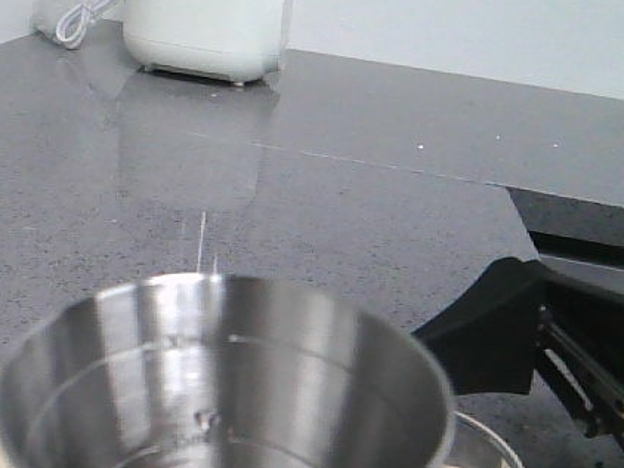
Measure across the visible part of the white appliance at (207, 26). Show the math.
Actual span ≈ 20.6 cm
Endpoints: (124, 26), (287, 26)
Apparent span = 287 - 124 = 163 px
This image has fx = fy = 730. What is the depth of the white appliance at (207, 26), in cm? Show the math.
Distance from the camera = focal length · actual span / apparent span = 730 · 20.6 / 163 = 92.3 cm
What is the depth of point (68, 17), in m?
1.010
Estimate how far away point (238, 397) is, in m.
0.129
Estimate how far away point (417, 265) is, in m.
0.511
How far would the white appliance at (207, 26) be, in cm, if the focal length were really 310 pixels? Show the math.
Distance from the camera = focal length · actual span / apparent span = 310 · 20.6 / 163 = 39.2 cm
